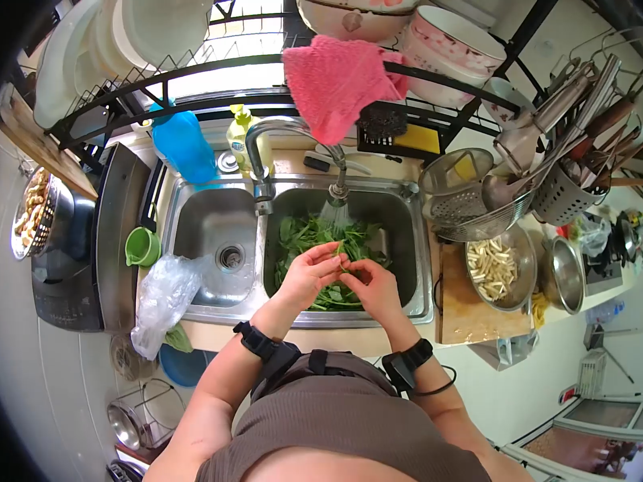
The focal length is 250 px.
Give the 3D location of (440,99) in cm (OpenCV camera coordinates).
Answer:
(12.7, -15.9, 21.9)

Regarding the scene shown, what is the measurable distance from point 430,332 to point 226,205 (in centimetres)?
72.1

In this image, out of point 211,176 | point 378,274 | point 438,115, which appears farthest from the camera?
point 211,176

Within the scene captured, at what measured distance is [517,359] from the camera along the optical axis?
2.132 ft

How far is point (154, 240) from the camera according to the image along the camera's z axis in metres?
0.576

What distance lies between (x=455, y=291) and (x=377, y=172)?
410mm

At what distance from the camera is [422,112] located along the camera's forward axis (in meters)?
0.491

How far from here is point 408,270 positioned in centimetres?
67.8

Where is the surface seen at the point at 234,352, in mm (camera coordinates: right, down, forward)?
(-138, 171, 340)

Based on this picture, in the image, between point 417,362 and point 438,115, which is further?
point 438,115

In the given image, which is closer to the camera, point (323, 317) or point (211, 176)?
point (323, 317)

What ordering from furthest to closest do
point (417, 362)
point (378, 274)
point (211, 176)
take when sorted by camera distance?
point (211, 176) → point (378, 274) → point (417, 362)

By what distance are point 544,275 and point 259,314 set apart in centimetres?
91.1

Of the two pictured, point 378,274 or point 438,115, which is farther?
point 438,115

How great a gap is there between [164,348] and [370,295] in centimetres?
124.3

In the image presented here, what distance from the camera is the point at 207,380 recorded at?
12.20 inches

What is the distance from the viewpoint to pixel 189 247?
2.509ft

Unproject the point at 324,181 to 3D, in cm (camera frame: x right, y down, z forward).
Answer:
(0.6, -17.0, 70.0)

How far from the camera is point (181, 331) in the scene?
21.50 inches

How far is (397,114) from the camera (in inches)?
18.87

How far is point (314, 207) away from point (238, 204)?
0.850 feet

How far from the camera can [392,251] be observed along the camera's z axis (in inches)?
30.93

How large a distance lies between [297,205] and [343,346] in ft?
1.594
